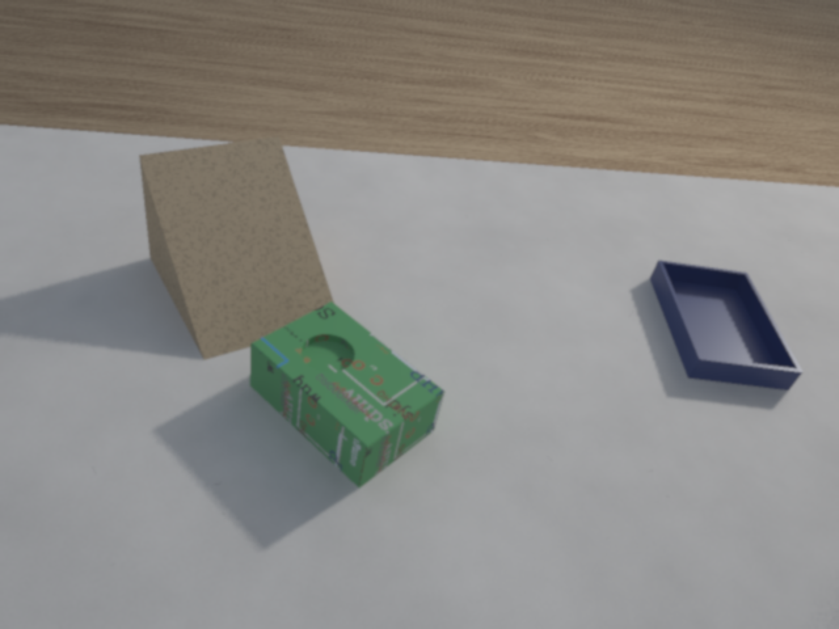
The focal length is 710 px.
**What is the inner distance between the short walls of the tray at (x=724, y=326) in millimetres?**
72

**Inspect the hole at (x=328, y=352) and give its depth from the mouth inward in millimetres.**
4

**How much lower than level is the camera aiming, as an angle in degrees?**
41

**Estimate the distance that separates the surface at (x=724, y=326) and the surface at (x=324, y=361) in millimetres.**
215

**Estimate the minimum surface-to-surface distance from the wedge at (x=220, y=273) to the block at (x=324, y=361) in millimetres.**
10

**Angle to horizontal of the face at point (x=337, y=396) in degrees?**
0

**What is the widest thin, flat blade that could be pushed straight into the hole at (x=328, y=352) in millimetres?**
21

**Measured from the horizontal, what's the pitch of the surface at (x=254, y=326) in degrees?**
37

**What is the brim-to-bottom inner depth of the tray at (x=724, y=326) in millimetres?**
11

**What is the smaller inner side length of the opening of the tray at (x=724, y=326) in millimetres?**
48

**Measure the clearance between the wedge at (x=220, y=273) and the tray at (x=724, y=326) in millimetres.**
165

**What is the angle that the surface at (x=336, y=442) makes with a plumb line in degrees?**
0

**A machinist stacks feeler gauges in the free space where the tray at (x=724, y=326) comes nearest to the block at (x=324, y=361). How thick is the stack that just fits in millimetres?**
131

